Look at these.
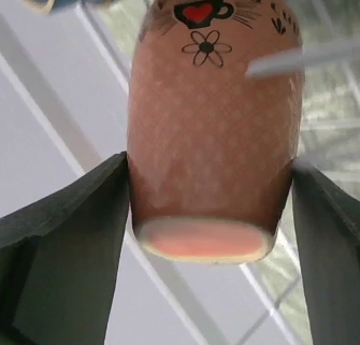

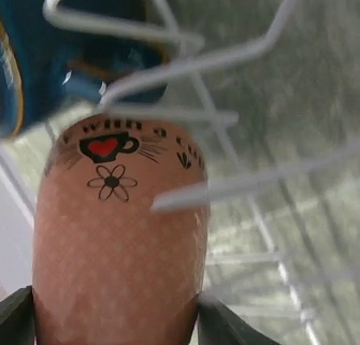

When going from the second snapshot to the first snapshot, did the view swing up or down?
down

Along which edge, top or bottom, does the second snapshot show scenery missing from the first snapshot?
top

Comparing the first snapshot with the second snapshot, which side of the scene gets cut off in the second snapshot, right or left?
left

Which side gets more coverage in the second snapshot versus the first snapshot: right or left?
right

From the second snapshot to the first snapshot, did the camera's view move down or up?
down

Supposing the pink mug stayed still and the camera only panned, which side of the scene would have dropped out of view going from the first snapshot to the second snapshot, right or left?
left

